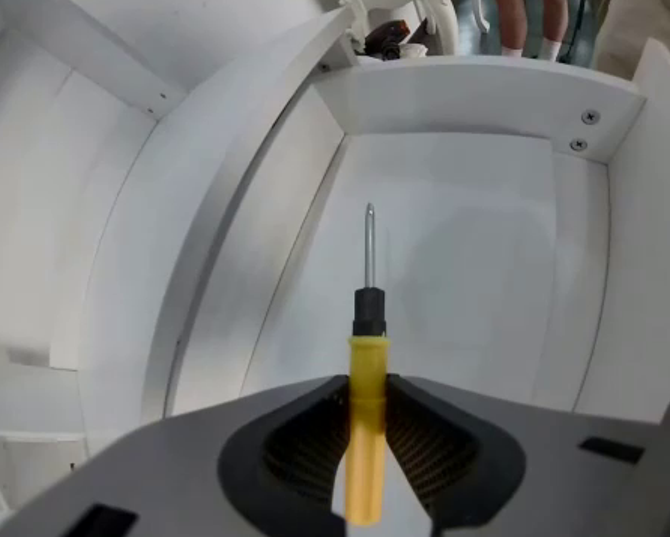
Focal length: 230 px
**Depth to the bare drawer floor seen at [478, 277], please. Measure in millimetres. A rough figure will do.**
around 136 mm

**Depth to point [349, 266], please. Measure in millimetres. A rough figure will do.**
around 194 mm

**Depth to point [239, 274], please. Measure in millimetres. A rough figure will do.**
around 208 mm

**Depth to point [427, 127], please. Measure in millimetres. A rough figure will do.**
around 185 mm

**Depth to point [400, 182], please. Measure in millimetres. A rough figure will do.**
around 189 mm

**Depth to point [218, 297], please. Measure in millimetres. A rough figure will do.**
around 196 mm

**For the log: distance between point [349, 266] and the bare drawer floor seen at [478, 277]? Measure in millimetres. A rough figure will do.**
around 103 mm

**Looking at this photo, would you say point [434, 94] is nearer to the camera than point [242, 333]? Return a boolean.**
true

